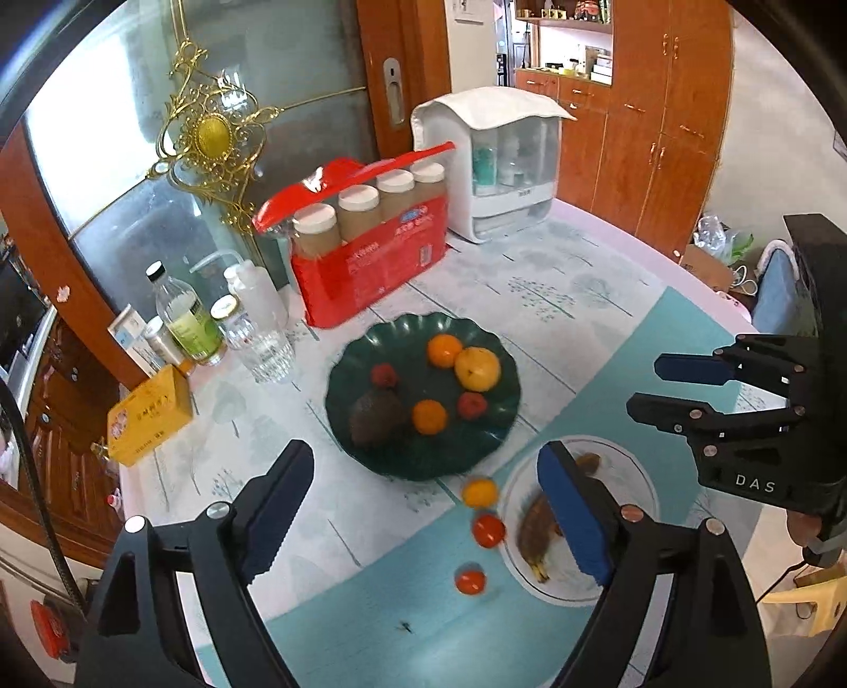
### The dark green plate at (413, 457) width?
I'd say 0.239m.

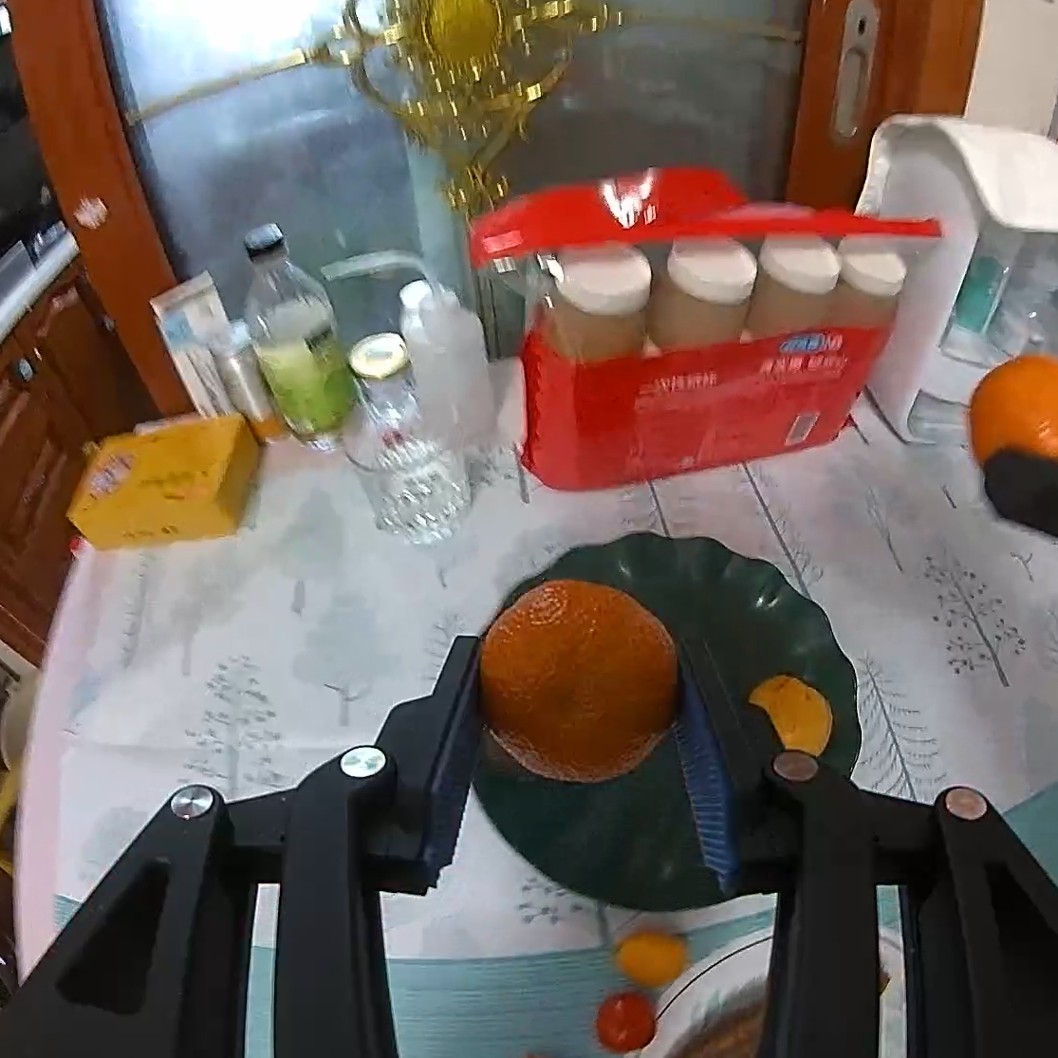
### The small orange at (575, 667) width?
I'd say 0.037m.

